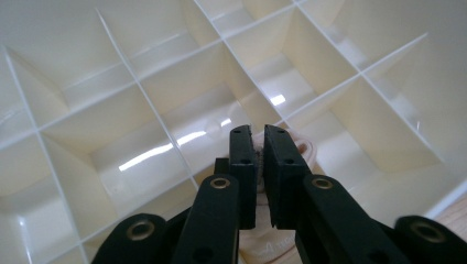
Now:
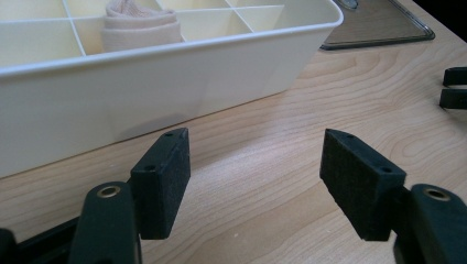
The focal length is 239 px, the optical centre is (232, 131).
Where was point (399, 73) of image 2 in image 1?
out of view
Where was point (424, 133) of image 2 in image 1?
out of view
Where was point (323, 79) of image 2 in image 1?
out of view
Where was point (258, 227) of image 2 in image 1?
out of view
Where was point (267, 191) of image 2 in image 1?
out of view
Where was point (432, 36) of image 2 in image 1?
out of view
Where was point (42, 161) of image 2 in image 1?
out of view
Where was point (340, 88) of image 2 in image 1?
out of view
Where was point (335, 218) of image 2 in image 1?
out of view
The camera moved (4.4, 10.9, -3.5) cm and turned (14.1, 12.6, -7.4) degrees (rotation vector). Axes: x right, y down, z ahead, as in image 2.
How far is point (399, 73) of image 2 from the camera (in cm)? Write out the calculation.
Same point in image 1: out of view, so can't triangulate
Depth by eye ≈ 31.2 cm
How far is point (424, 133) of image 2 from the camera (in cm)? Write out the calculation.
Same point in image 1: out of view, so can't triangulate
Depth by eye ≈ 25.5 cm
